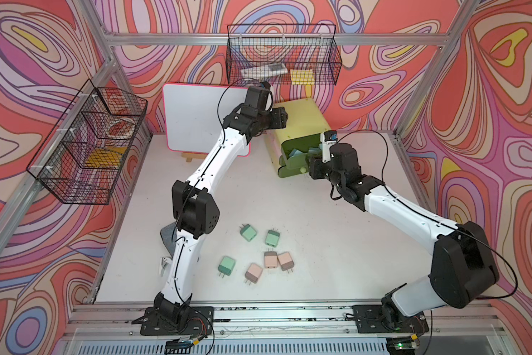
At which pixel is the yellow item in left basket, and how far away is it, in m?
(98, 157), 0.727 m
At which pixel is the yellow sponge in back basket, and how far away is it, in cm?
(307, 76), 92.7 cm
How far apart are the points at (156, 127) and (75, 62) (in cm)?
47.3
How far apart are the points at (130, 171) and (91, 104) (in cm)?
37.6
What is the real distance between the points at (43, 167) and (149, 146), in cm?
58.8
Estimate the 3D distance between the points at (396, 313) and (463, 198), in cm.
46.5
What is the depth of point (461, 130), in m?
0.872
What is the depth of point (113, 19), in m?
0.866
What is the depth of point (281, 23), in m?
0.897
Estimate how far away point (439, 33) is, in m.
0.907
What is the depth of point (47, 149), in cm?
67.4
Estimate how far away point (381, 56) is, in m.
0.986
